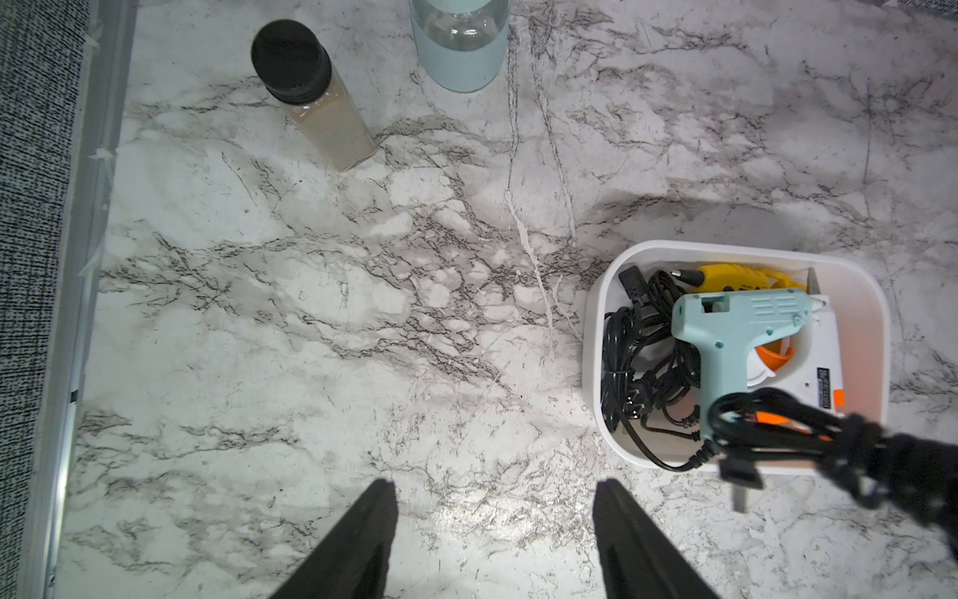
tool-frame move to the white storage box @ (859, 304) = right: 0.307 m, down: 0.036 m, forward: 0.185 m
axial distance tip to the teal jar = 0.245 m
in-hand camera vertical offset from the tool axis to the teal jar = up: 0.146 m
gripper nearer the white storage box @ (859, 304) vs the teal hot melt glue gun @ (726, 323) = the teal hot melt glue gun
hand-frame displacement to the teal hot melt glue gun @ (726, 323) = right: 0.176 m, down: 0.035 m, forward: 0.153 m
